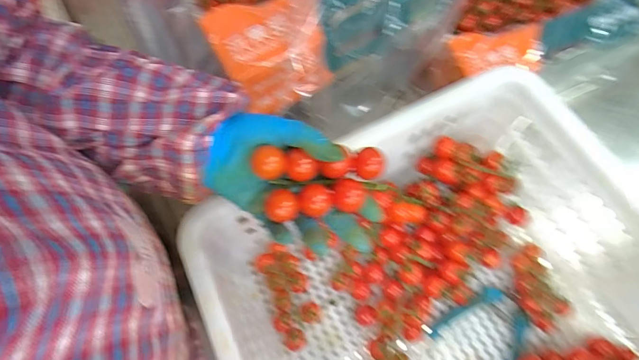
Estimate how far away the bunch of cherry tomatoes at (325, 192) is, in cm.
27.8
